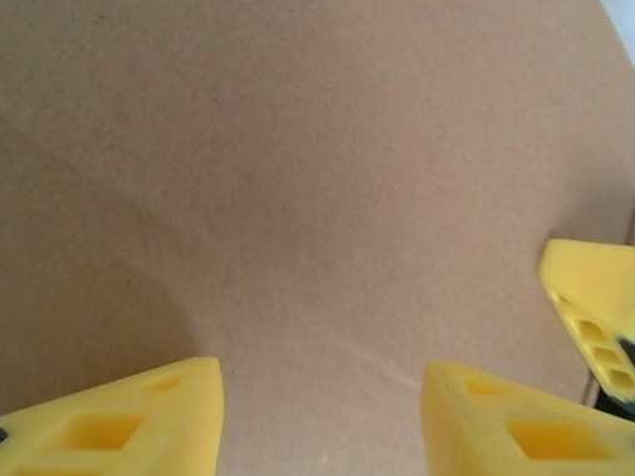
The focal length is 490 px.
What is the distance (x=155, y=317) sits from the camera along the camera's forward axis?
3.59 inches

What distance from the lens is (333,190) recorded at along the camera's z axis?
116 mm

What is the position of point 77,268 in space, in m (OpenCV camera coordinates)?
(-0.040, 0.005, 0.083)

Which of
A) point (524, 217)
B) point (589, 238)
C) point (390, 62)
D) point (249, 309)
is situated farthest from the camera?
point (589, 238)

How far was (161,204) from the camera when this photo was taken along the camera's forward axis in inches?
3.56

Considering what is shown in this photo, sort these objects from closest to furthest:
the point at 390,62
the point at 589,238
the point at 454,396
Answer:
1. the point at 454,396
2. the point at 390,62
3. the point at 589,238

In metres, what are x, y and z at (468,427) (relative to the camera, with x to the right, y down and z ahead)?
(0.021, 0.026, 0.069)

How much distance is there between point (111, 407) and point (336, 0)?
3.73 inches

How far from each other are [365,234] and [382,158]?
20mm

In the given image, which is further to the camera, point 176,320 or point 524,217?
point 524,217

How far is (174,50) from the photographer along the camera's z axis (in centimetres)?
9.0

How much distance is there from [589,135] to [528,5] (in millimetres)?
62

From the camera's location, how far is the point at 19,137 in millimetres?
76

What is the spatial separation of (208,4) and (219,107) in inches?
0.76

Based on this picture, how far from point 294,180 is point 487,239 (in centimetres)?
7.7

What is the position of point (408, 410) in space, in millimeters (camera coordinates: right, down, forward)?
(25, 48, 138)

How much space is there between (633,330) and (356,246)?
104 millimetres

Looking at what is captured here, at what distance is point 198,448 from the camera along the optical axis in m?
0.080

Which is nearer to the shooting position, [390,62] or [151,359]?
[151,359]

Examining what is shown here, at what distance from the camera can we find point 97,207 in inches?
3.29

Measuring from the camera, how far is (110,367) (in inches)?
3.43

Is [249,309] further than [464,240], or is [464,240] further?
[464,240]

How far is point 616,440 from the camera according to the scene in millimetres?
65
